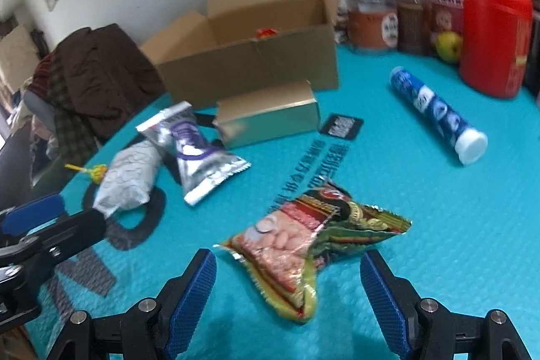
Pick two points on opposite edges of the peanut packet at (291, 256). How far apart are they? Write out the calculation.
Real span ≈ 7.2 cm
Opposite edges: (257, 288), (354, 200)
Apparent span = √((354 − 257)² + (288 − 200)²) = 131 px
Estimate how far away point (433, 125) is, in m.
0.229
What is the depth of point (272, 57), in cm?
26.8
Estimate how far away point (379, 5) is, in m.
0.288
